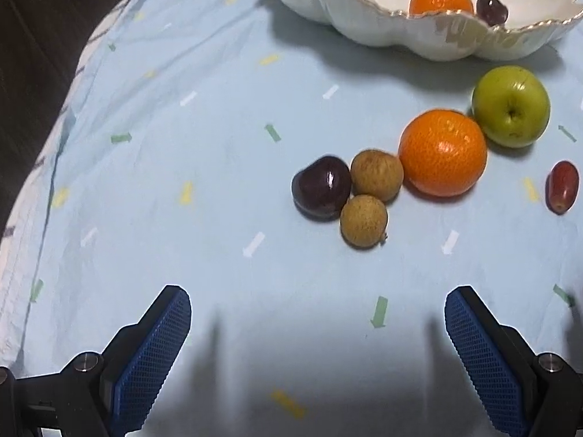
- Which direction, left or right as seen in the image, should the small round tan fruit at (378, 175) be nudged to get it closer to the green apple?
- Right
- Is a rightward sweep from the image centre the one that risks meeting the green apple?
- Yes
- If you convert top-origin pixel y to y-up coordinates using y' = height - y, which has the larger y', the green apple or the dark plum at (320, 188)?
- The green apple
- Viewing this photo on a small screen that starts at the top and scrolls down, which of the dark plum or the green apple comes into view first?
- The green apple
